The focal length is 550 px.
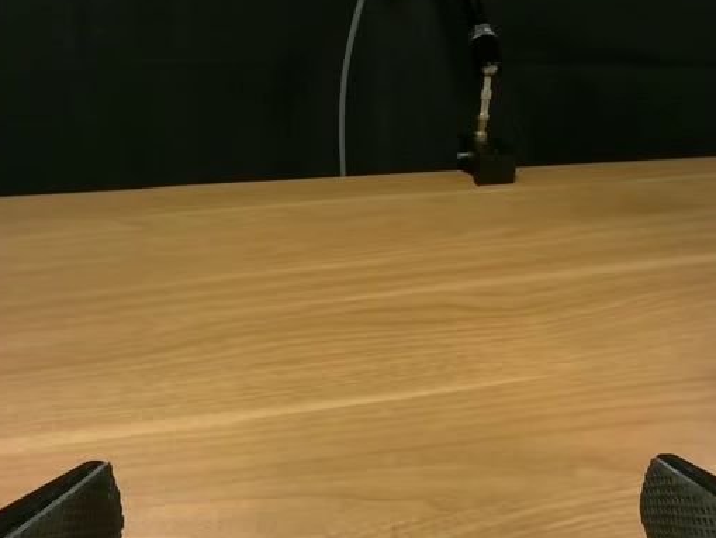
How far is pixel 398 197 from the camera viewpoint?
0.565m

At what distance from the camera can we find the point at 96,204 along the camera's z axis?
541 millimetres

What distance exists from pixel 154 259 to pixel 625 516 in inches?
14.80

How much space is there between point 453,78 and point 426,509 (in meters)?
0.541

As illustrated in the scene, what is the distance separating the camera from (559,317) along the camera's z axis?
386mm

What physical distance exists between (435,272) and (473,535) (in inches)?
9.12

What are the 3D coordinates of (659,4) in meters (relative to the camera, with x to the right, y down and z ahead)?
(0.376, -0.329, 0.685)

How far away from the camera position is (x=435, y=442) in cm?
28.6

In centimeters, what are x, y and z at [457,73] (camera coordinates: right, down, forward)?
(11.9, -23.2, 66.2)

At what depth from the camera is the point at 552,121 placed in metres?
0.733

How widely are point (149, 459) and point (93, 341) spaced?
0.386ft

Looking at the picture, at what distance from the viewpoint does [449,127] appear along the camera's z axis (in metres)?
0.689

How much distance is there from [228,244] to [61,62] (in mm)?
295

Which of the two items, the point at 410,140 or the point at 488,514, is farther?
the point at 410,140

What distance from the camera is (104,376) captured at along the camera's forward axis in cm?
32.9

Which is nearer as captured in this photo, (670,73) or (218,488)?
(218,488)

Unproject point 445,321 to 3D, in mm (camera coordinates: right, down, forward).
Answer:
(61, 37, 382)

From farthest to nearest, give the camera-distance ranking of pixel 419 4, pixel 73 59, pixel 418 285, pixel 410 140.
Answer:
pixel 410 140 → pixel 419 4 → pixel 73 59 → pixel 418 285

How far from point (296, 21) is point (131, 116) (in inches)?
8.22

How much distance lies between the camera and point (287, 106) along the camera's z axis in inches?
25.55

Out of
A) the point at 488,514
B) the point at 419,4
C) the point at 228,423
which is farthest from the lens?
the point at 419,4

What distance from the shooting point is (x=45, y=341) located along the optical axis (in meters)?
0.358
